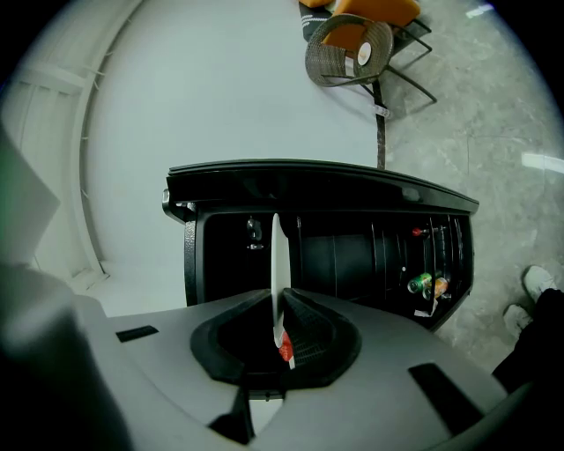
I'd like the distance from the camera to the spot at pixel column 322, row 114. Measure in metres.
0.674
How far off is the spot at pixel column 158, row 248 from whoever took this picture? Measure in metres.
0.728
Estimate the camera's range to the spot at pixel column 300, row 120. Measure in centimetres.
67.1
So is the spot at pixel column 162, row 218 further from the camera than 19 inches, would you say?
yes
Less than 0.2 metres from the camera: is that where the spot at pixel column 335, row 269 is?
no
